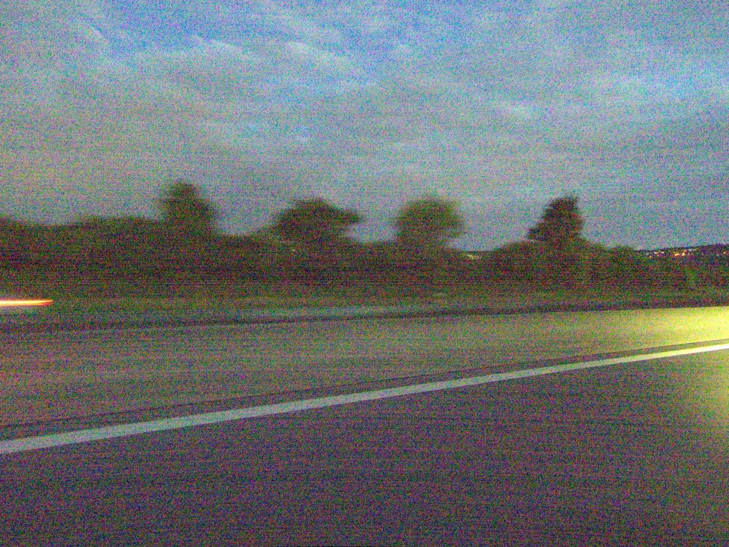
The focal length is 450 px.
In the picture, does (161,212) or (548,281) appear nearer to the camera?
(161,212)

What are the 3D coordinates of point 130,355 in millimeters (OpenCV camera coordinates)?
(-2504, 843, 4668)

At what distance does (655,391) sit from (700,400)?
1.55 feet

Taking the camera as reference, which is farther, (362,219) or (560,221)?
(560,221)

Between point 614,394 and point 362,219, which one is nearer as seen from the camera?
point 614,394

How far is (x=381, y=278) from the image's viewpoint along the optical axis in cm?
3561

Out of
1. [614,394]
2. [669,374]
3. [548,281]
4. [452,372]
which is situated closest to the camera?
[614,394]

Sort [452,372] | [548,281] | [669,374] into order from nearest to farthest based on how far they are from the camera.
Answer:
[452,372], [669,374], [548,281]

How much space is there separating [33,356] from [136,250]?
953 inches

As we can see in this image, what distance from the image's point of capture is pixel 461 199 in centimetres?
3789

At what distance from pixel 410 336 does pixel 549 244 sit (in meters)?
44.9

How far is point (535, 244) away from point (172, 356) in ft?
148

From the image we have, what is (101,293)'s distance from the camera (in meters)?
24.3

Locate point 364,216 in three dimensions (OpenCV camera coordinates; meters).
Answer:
(0.00, -4.17, 34.03)

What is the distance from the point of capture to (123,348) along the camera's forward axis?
184 inches

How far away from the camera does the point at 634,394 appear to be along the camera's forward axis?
5.91 metres

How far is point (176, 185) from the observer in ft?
89.5

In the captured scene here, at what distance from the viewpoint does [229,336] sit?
5274 millimetres

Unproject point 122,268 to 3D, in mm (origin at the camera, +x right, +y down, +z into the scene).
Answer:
(-14333, -292, 25853)

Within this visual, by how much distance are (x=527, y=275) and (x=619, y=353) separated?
123 ft

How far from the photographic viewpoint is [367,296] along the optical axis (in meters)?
32.6

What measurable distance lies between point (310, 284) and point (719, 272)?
66361mm

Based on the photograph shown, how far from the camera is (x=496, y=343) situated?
25.3ft
